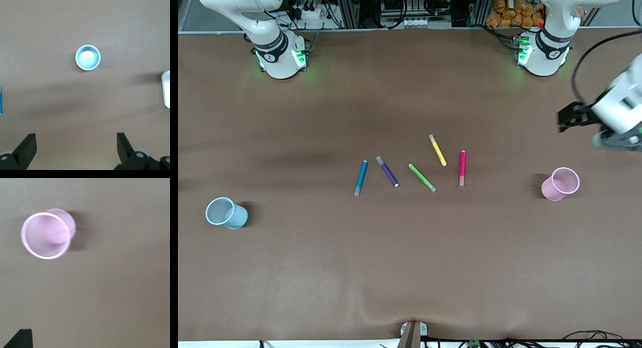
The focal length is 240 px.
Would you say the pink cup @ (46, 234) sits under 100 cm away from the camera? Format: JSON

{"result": true}

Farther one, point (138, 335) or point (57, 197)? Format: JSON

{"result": "point (138, 335)"}

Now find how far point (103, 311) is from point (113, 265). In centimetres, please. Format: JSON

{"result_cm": 12.4}

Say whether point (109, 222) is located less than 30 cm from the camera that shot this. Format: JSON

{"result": false}

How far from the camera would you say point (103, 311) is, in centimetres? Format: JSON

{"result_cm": 60.7}

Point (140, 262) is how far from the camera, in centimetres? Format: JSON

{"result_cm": 55.8}

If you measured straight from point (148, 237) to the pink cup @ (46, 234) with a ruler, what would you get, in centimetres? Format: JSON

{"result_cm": 23.0}

